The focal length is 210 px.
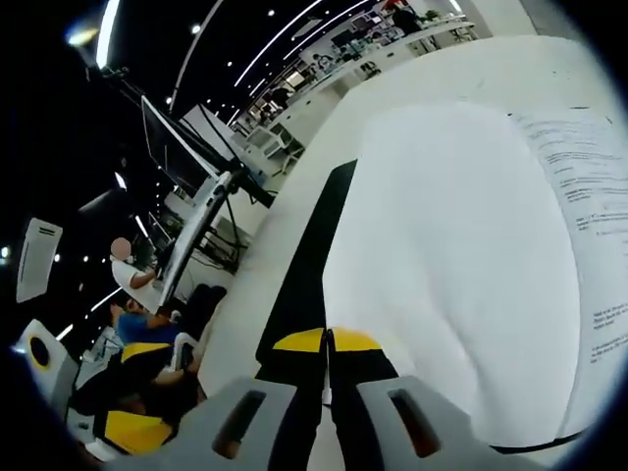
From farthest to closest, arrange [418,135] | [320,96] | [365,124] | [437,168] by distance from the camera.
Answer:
1. [320,96]
2. [365,124]
3. [418,135]
4. [437,168]

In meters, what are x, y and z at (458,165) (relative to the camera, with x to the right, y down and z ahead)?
(0.134, -0.074, 0.163)

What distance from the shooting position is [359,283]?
17.7 cm

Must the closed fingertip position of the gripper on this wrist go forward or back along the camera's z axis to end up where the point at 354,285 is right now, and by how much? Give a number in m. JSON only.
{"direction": "forward", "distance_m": 0.053}

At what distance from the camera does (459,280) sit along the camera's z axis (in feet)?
0.374

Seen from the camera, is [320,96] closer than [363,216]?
No

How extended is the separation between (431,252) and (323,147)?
41.3cm

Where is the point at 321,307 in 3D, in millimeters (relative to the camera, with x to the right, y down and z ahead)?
(-1, 65, 193)

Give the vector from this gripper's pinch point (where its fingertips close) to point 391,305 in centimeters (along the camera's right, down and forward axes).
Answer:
(4.7, -1.4, 1.7)

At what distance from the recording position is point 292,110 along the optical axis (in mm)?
2364

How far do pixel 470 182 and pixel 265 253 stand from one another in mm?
314

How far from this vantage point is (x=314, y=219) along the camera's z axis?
11.70 inches

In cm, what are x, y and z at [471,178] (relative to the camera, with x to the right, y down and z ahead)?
(13.3, -5.6, 14.4)

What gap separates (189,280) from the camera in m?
1.373

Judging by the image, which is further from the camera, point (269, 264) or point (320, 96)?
point (320, 96)

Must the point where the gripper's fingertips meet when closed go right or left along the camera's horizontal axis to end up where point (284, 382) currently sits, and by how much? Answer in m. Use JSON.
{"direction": "left", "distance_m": 0.017}

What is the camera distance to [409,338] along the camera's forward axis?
117 millimetres

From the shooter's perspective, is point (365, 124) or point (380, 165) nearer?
point (380, 165)

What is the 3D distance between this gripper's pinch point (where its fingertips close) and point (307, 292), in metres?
0.095

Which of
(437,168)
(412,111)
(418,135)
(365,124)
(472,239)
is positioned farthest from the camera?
(365,124)

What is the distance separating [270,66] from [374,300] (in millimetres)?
5952

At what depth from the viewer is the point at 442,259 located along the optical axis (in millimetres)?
132

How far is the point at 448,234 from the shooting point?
0.139m

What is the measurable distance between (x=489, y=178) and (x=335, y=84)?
2.917m

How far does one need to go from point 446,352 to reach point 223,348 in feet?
1.027

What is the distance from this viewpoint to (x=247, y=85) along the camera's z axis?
3996 mm

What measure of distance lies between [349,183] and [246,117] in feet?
17.951
